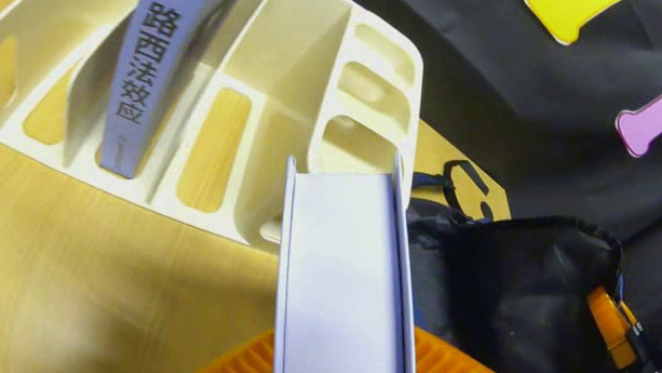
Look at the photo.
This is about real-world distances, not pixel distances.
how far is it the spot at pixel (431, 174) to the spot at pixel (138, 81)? The segment joining the spot at pixel (431, 174) and the spot at pixel (138, 81) has a length of 54.1cm.
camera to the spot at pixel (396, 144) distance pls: The z-distance from the camera to the spot at pixel (396, 144) is 27.9cm.
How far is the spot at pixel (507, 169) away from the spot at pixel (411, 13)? The actual distance between the spot at pixel (507, 169) and the spot at pixel (411, 13) is close to 50.1cm.
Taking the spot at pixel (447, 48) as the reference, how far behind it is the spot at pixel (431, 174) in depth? Depth-wise, the spot at pixel (431, 174) exceeds the spot at pixel (447, 48) by 8.6cm.
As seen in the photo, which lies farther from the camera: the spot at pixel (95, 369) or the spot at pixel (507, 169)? Given the spot at pixel (95, 369) and the spot at pixel (507, 169), the farther one from the lens is the spot at pixel (507, 169).
